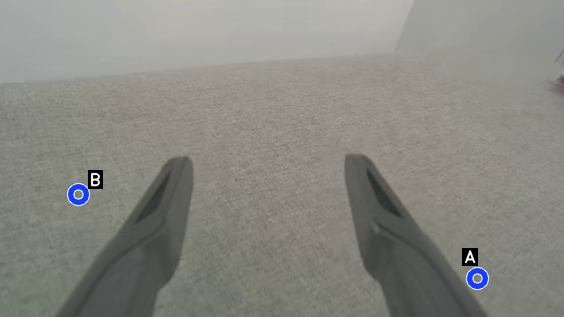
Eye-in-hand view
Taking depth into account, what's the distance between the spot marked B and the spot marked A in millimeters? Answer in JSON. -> {"result_mm": 152}
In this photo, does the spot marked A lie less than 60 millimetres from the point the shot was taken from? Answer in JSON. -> {"result": false}
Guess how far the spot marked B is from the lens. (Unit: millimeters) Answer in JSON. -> {"result_mm": 146}
